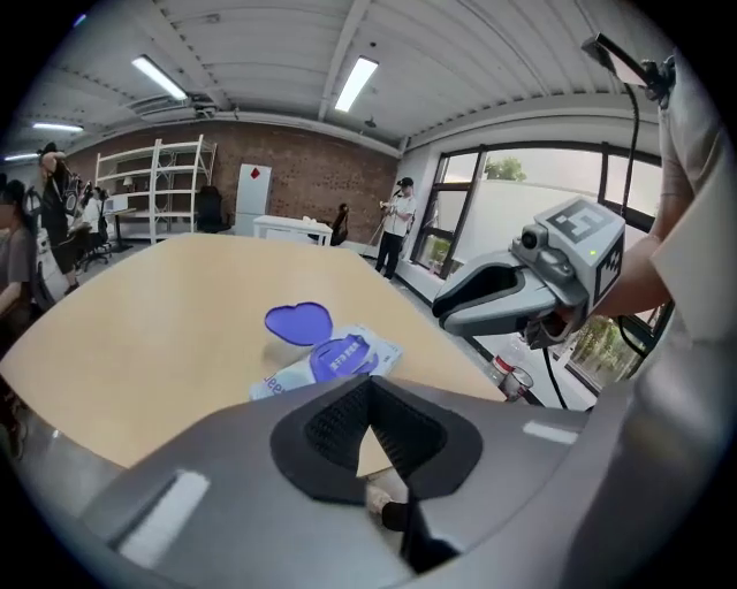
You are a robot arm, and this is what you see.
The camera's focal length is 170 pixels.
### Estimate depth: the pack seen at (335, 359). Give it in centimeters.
~20.6 centimeters

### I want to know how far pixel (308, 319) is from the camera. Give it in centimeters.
~25.9 centimeters

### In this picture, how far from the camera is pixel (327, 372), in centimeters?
~19.4 centimeters

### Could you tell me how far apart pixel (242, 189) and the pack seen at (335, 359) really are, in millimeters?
~3674 millimeters

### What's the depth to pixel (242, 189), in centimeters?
~239.7 centimeters

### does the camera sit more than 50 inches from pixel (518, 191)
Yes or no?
yes

